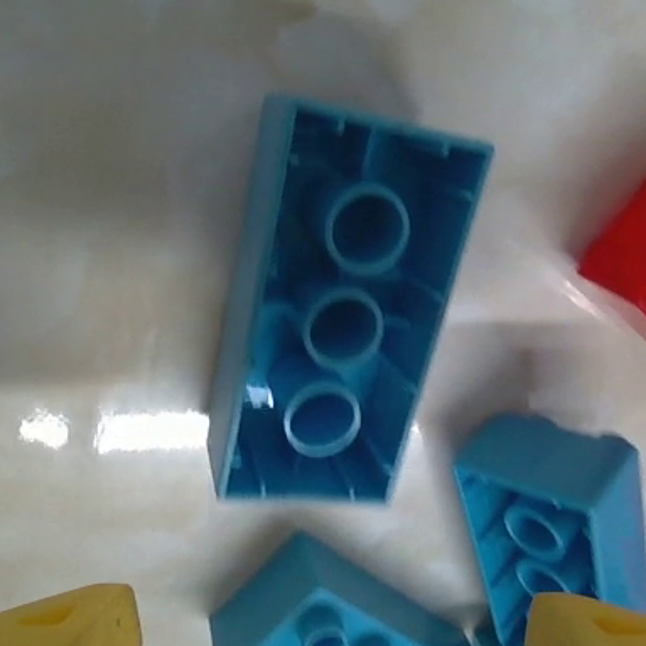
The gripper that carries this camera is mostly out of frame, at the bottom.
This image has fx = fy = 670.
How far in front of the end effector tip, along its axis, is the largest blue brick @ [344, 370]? 0.037 meters
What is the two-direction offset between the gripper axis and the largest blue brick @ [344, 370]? 0.002 meters right and 0.022 meters up
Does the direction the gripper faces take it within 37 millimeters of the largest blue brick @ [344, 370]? yes
